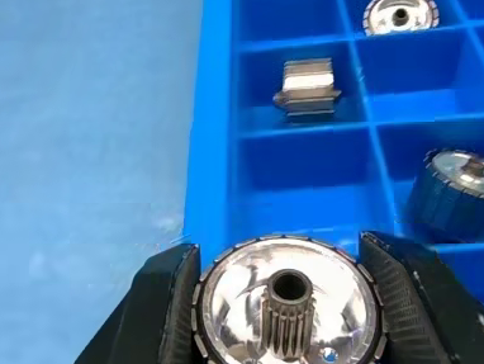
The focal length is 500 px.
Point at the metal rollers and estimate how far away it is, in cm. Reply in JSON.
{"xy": [289, 336], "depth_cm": 8.4}
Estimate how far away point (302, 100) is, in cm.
23.1
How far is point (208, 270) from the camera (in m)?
0.096
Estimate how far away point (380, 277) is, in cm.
9.2
